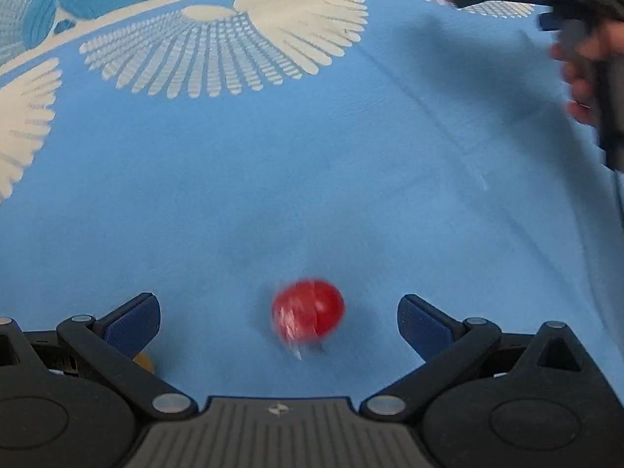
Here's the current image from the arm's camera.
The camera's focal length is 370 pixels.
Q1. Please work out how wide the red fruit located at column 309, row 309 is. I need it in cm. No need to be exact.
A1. 3 cm

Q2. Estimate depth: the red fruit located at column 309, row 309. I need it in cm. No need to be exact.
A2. 15 cm

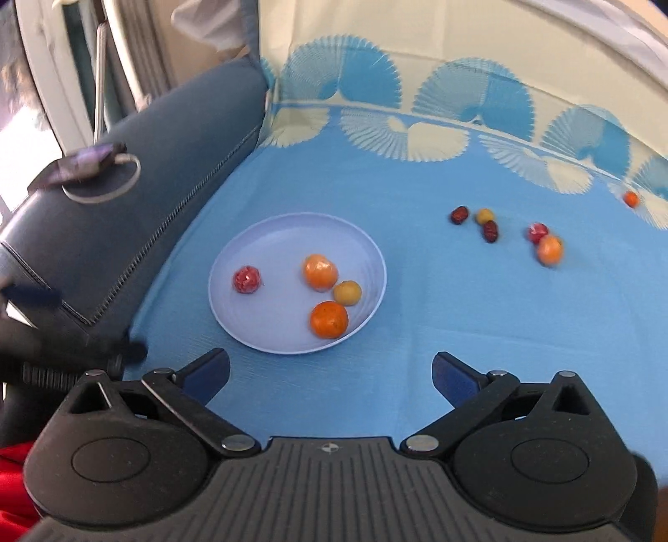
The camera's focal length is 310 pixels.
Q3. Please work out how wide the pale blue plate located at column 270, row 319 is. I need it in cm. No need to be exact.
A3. 20 cm

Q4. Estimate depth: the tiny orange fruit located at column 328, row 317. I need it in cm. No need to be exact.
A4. 30 cm

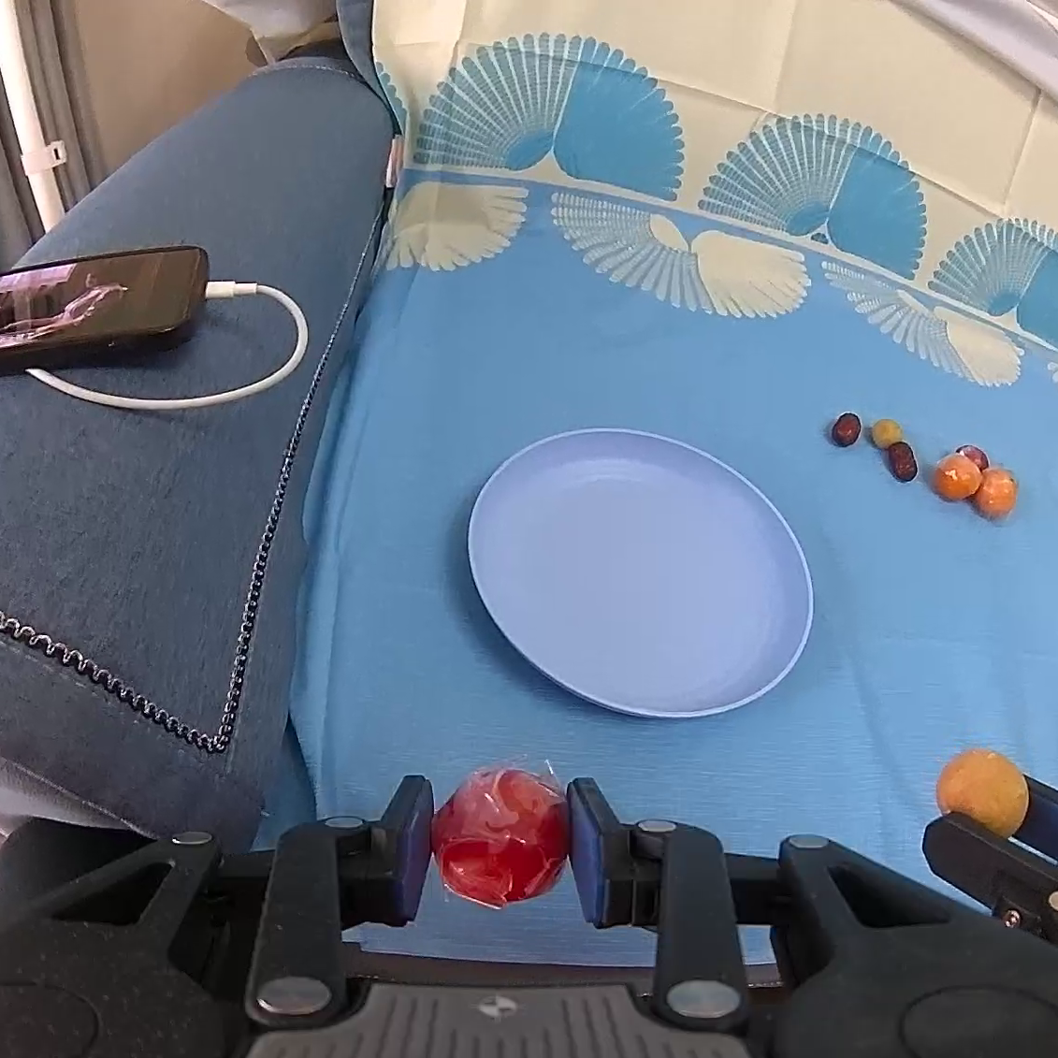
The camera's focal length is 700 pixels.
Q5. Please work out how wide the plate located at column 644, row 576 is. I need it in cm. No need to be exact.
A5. 20 cm

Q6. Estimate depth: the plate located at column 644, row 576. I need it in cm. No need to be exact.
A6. 39 cm

